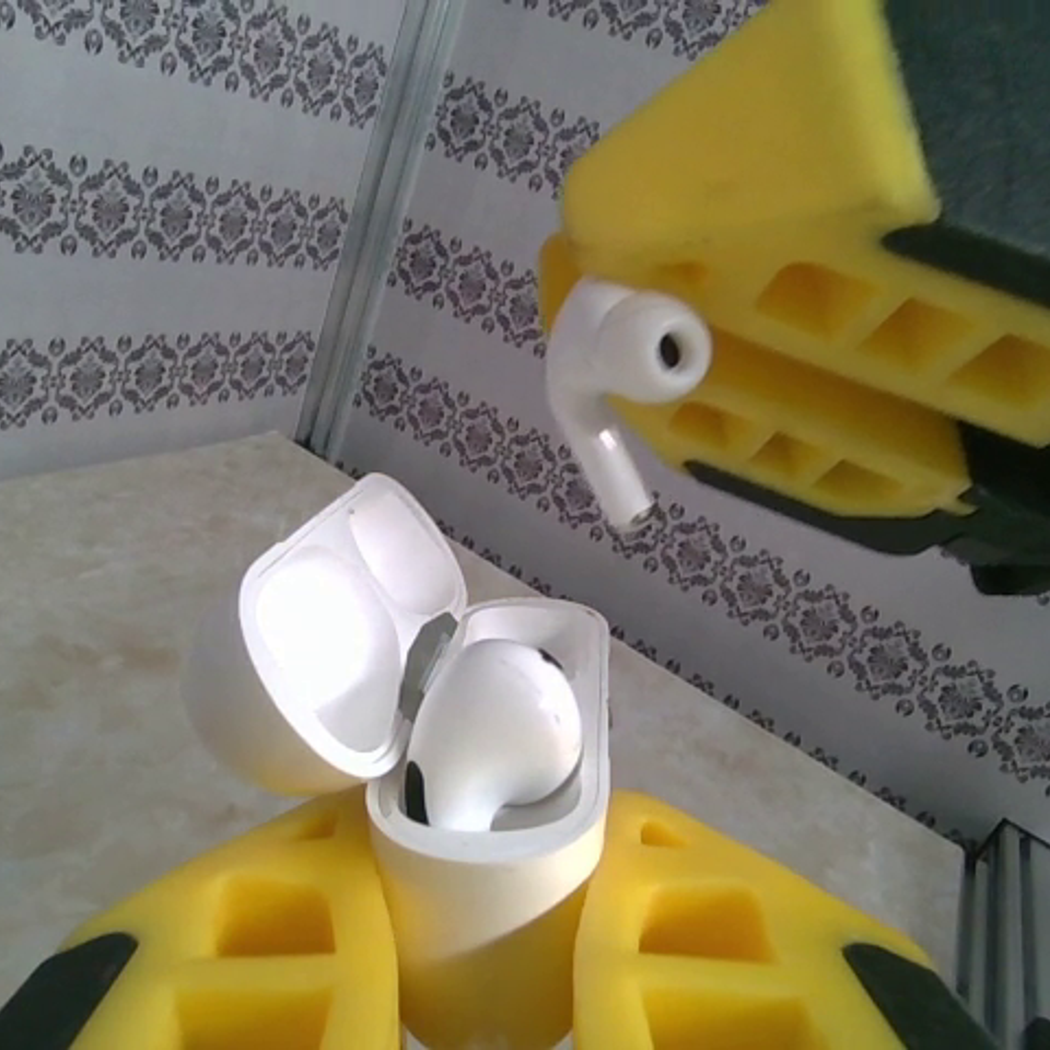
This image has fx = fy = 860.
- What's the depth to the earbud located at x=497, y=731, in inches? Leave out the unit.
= 2.8
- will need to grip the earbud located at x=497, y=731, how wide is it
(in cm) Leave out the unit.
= 1.4
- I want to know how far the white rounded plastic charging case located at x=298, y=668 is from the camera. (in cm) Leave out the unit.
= 7.5
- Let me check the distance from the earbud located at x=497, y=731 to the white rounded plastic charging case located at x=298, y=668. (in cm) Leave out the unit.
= 1.8
